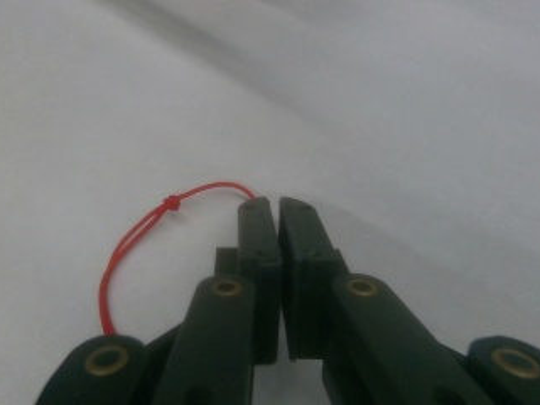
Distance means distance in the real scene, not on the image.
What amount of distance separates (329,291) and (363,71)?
0.303 ft

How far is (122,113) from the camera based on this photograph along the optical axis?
0.426ft

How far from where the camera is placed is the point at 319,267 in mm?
75

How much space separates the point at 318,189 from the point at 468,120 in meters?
0.057

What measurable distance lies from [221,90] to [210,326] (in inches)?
3.78

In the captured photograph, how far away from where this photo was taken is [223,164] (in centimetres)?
12.4

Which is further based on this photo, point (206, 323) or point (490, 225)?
point (490, 225)

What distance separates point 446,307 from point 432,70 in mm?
82

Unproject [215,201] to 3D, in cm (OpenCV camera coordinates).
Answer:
(-1.8, 0.0, 12.0)

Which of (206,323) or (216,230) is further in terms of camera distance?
(216,230)

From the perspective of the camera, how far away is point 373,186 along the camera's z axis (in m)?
0.122

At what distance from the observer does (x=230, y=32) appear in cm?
14.1

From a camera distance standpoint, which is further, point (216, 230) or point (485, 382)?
point (216, 230)

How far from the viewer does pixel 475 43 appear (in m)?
0.138

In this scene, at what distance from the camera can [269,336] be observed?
79mm

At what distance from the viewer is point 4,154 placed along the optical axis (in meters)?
0.125

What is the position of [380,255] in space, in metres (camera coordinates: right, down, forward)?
(0.033, 0.016, 0.115)
